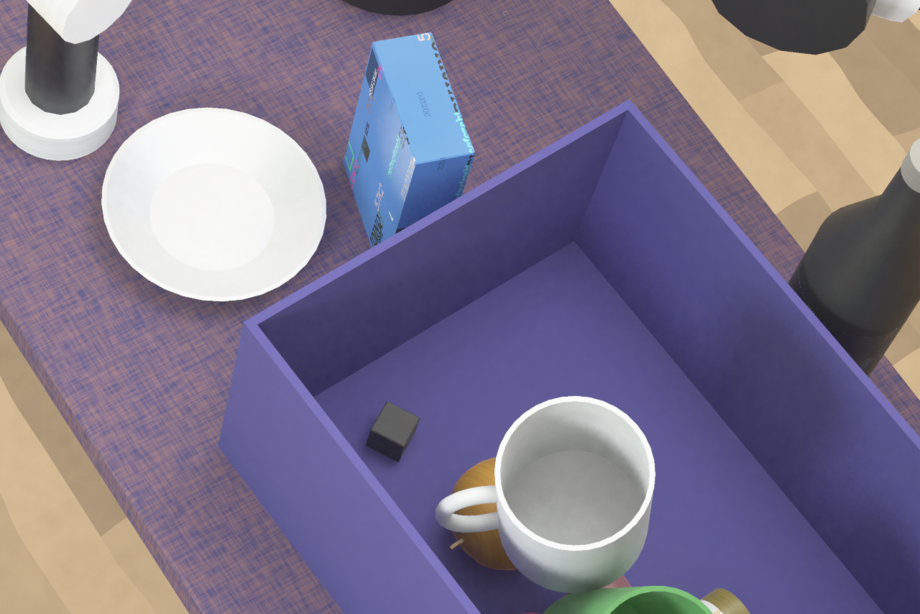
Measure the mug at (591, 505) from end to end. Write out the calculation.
Physical span: about 10.5 cm
Edge pixels: (498, 448), (645, 538)
Span in the image = sqrt((645 - 498)^2 + (538 - 448)^2) = 172 px
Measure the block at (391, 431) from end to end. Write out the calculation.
Physical span: about 3.2 cm
Edge pixels: (381, 453), (403, 410)
Span in the image = sqrt((403 - 381)^2 + (453 - 410)^2) = 48 px
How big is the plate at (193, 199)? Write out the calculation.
Physical span: about 14.9 cm
Edge pixels: (104, 182), (324, 226)
Span in the image = sqrt((324 - 104)^2 + (226 - 182)^2) = 224 px
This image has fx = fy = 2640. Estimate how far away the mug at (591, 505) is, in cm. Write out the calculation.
Depth = focal length * physical span / span in the image = 2640 * 10.5 / 172 = 161.2 cm
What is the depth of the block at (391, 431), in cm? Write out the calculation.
Depth = focal length * physical span / span in the image = 2640 * 3.2 / 48 = 176.0 cm
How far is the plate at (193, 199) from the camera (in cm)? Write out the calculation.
Depth = focal length * physical span / span in the image = 2640 * 14.9 / 224 = 175.6 cm
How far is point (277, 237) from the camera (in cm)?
177.2
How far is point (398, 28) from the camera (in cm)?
187.8
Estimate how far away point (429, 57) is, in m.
1.689
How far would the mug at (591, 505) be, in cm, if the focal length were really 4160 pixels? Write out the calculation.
Depth = focal length * physical span / span in the image = 4160 * 10.5 / 172 = 254.0 cm
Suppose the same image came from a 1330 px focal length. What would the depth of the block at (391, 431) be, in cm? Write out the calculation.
Depth = focal length * physical span / span in the image = 1330 * 3.2 / 48 = 88.7 cm
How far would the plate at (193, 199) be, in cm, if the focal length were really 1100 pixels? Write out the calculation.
Depth = focal length * physical span / span in the image = 1100 * 14.9 / 224 = 73.2 cm
